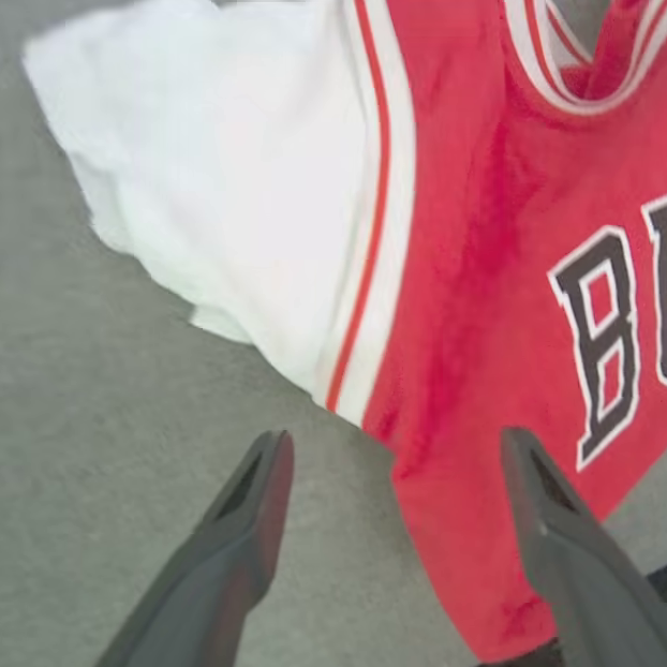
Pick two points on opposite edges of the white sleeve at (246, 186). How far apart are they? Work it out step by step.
Physical size ≈ 9.1 cm
Edges: (92, 219), (366, 162)
Size in the image = √((366 - 92)² + (219 - 162)²) = 280 px
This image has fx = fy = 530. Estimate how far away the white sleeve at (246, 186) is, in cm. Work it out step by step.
Depth = focal length × physical size / size in the image = 530 × 9.1 / 280 = 17.2 cm
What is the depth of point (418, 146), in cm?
18.6
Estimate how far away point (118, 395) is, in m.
0.168
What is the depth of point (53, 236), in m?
0.163
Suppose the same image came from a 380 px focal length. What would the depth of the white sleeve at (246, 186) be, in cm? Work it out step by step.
Depth = focal length × physical size / size in the image = 380 × 9.1 / 280 = 12.3 cm
